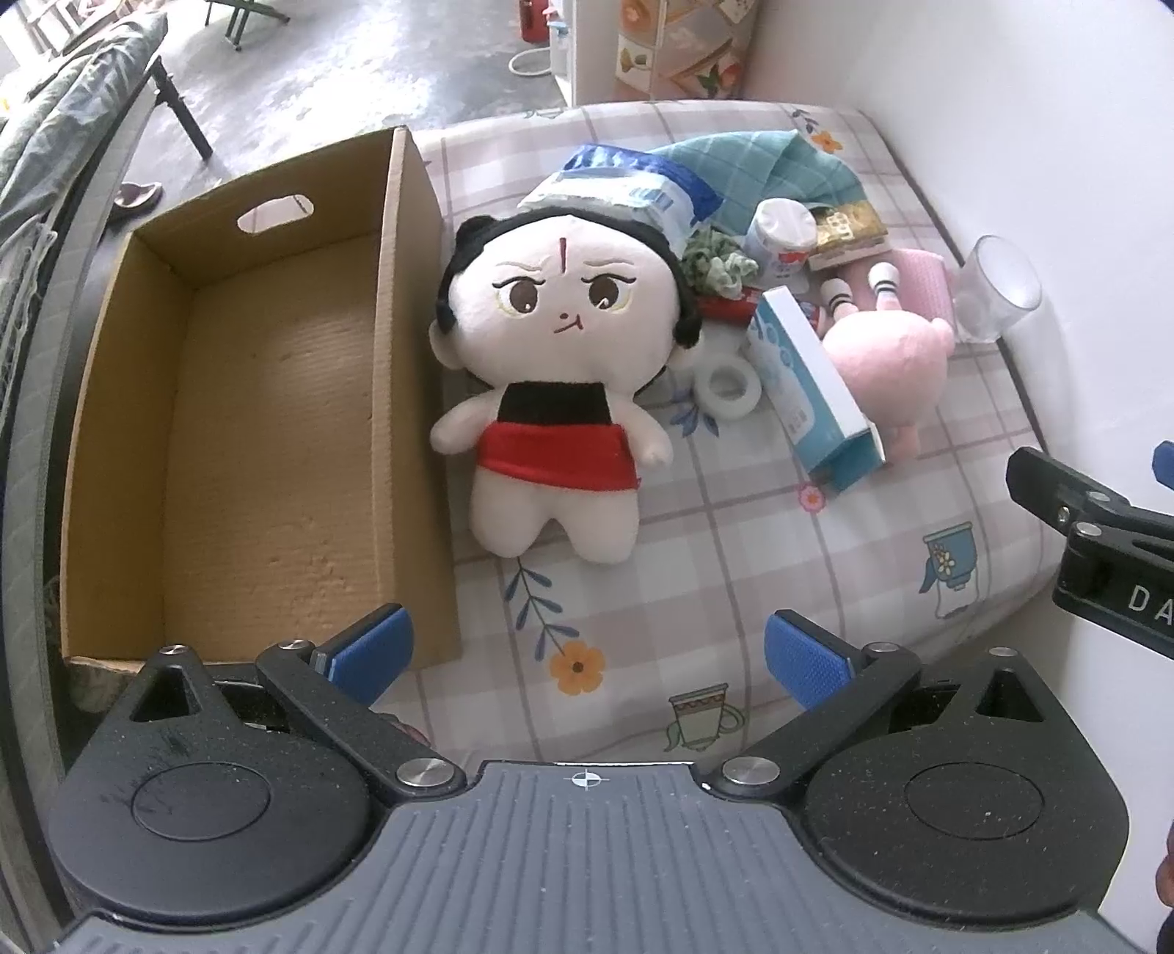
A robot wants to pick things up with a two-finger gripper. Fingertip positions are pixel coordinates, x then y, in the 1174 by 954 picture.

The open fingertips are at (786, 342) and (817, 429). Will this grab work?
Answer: No

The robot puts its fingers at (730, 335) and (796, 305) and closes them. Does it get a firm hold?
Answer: No

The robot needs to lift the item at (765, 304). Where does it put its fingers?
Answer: [[763, 401], [839, 367]]

